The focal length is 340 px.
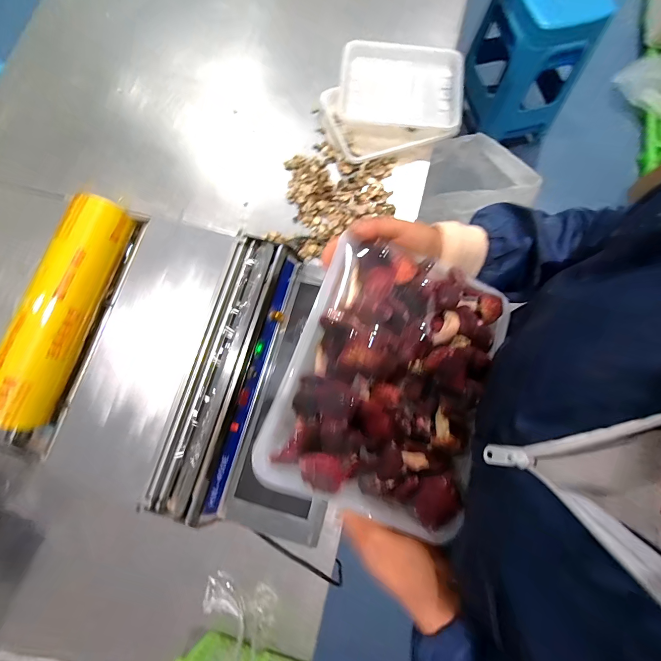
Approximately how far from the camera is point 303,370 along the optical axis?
318mm

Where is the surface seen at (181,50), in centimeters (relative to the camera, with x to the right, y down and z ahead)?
(-36.9, -69.4, 84.1)

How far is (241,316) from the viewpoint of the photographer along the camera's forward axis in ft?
1.859

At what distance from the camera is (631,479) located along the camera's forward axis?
19.0cm

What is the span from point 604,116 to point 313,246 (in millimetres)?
1499

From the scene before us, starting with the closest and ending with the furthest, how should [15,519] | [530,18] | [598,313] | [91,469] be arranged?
[598,313]
[91,469]
[15,519]
[530,18]

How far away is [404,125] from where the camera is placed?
721 millimetres

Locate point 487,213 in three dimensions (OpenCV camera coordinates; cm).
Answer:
(17.8, -13.2, 38.4)

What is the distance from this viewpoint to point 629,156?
1.425m

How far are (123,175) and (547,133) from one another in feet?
5.232

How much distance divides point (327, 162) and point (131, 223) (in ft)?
1.371

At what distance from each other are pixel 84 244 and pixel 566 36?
1.530m

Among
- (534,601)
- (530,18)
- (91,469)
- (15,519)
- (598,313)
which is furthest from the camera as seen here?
(530,18)

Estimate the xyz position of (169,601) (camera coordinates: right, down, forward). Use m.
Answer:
(-0.274, 0.462, 0.580)

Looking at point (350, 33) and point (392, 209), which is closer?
point (392, 209)

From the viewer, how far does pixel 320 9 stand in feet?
2.698

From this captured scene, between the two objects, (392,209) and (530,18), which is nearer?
(392,209)

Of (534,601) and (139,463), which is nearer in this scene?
(534,601)

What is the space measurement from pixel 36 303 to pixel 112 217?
0.616 feet

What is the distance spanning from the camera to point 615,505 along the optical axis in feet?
0.625

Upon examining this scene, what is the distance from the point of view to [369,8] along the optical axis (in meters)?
0.823

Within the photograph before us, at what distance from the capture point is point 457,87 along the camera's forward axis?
2.414ft
